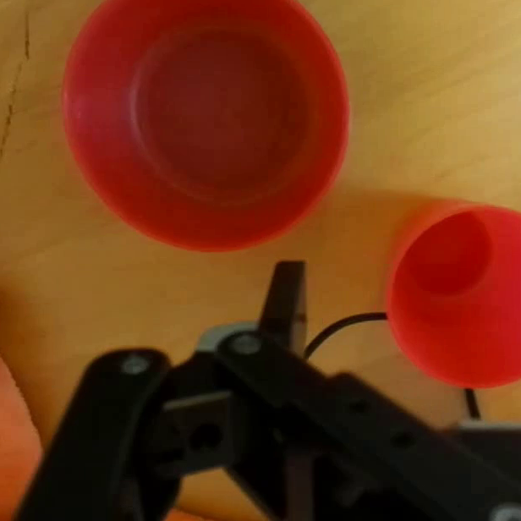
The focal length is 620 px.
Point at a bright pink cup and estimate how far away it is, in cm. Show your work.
Position in the image: (485, 297)
Edges: (472, 388), (491, 205)
Apparent size = √((491 - 472)² + (388 - 205)²) = 184 px
True size ≈ 9.3 cm
Depth = focal length · true size / apparent size = 620 · 9.3 / 184 = 31.3 cm
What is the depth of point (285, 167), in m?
0.31
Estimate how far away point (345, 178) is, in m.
0.32
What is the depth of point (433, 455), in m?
0.08
